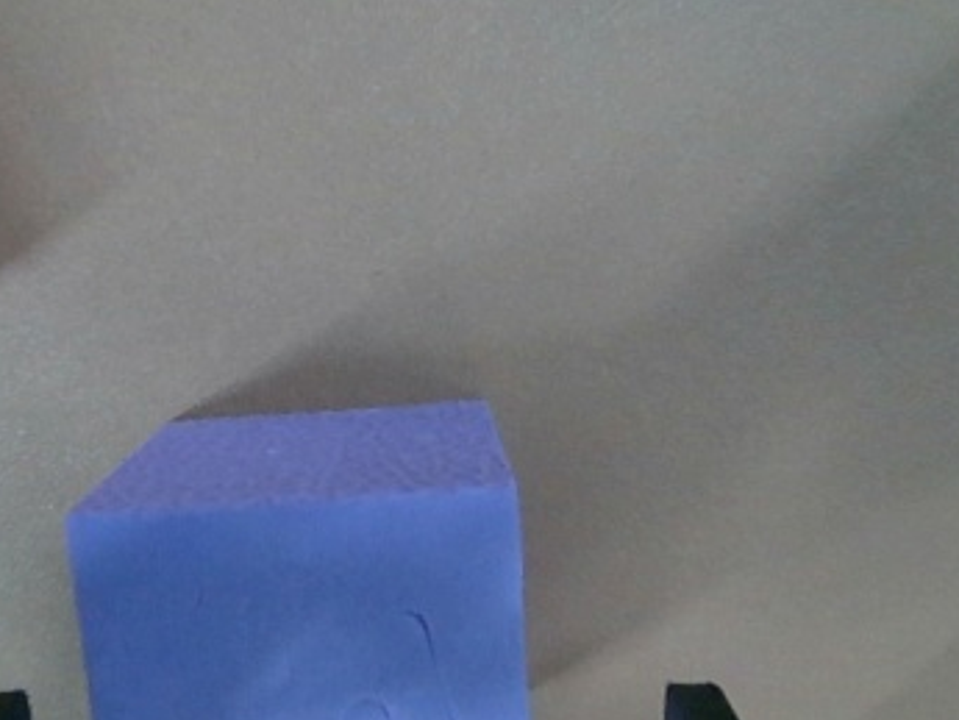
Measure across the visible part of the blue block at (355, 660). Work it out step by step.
Physical span ≈ 5.4 cm
Edges: (89, 680), (522, 649)
Apparent span = sqrt((522 - 89)^2 + (680 - 649)^2) = 434 px
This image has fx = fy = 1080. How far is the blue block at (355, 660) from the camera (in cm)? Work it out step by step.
Distance from the camera = focal length * physical span / apparent span = 1080 * 5.4 / 434 = 13.4 cm
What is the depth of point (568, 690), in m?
0.206
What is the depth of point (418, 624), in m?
0.133
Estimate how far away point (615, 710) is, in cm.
20.7
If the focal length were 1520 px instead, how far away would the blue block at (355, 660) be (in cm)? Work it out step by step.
Distance from the camera = focal length * physical span / apparent span = 1520 * 5.4 / 434 = 18.9 cm
